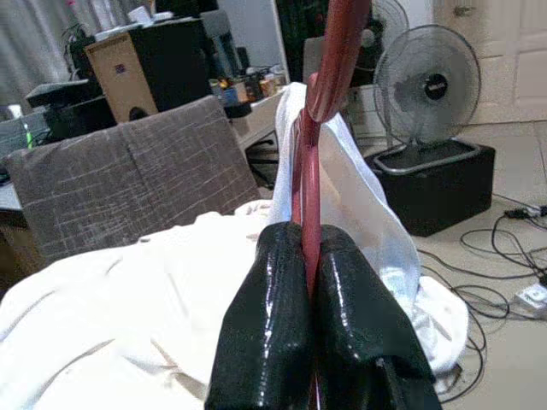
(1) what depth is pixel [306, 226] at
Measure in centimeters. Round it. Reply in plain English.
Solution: The distance between the lens and pixel [306, 226] is 8 cm.
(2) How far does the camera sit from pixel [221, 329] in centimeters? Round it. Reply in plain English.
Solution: Seen from the camera, pixel [221, 329] lies at a depth of 6 cm.
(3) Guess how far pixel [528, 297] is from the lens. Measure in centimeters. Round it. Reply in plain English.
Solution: Pixel [528, 297] is at a depth of 112 cm.
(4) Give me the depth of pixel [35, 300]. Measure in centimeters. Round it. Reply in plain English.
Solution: Pixel [35, 300] lies at roughly 29 cm from the camera.
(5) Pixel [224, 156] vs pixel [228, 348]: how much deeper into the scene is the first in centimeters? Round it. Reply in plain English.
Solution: Seen from the camera, pixel [224, 156] lies further off than pixel [228, 348] by about 57 cm.
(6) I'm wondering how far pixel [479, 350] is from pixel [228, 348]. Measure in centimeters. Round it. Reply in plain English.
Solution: The real-world distance between pixel [228, 348] and pixel [479, 350] is approximately 122 cm.
